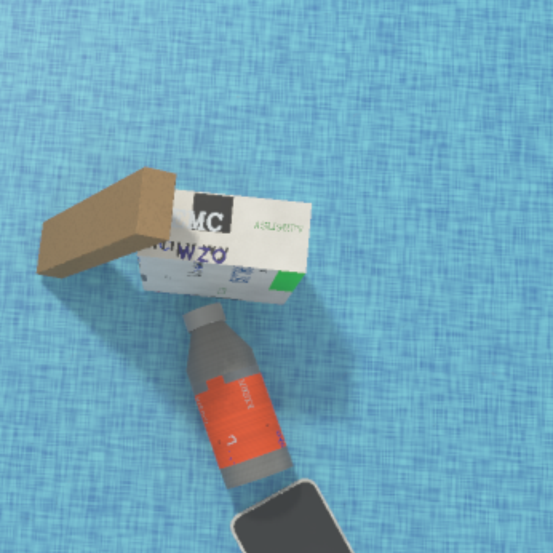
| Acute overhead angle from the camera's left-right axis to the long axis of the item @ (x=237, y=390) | 70 deg |
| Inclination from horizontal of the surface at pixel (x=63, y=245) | 66 deg |
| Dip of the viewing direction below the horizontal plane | 79 deg |
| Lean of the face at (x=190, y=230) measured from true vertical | 90 deg |
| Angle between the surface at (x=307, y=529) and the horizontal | 0 deg |
